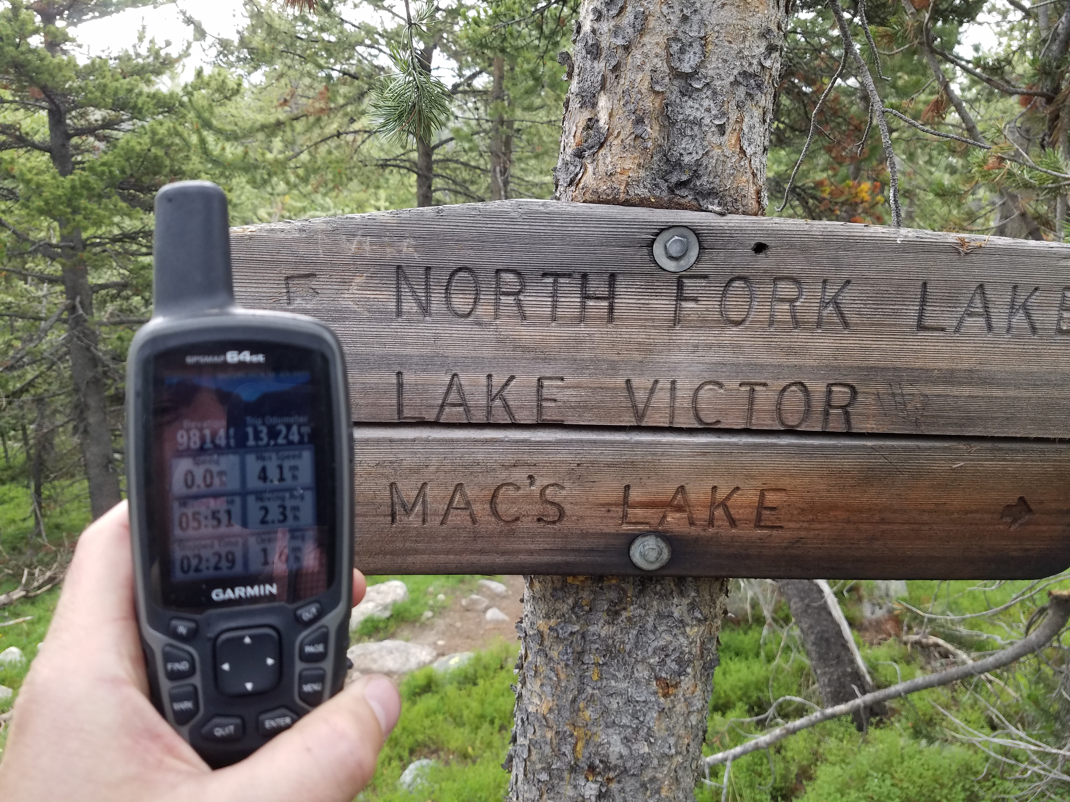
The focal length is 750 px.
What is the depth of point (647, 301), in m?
0.251
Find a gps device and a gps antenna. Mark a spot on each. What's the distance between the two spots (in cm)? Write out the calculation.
Gps device: at (233, 493), depth ≈ 20.8 cm
Gps antenna: at (192, 250), depth ≈ 19.7 cm
Difference in the image plane ≈ 6.6 cm
Depth difference = 20.8 - 19.7 = 1.1 cm
Straight-line distance = √(difference in the image plane² + depth difference²) = √(6.6² + 1.1²) = 6.7 cm
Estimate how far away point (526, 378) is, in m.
0.252
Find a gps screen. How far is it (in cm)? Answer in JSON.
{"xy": [241, 475], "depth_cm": 20.8}
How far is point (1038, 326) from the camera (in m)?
0.261
